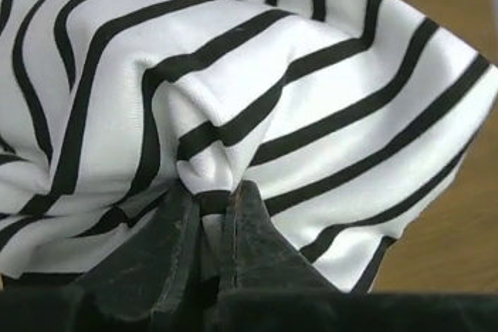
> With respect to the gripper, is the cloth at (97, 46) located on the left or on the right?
left
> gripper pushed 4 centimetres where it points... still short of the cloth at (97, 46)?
no
